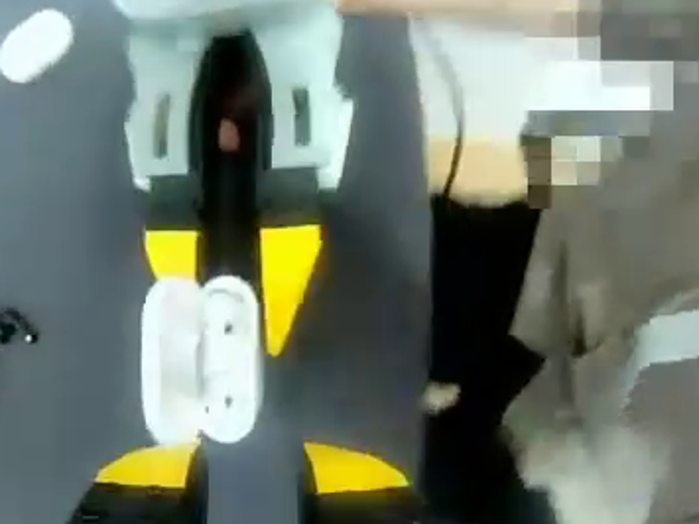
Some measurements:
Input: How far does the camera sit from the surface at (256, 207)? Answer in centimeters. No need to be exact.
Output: It's about 15 cm away.
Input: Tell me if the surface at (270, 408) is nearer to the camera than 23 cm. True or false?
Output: True
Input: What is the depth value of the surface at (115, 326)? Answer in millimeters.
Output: It's about 175 mm away.
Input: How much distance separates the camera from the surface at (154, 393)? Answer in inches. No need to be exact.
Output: 5 in.
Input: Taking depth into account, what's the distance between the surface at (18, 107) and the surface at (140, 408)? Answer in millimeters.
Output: Roughly 238 mm in a straight line.
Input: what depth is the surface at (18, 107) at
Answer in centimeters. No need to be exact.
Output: That's 22 cm.
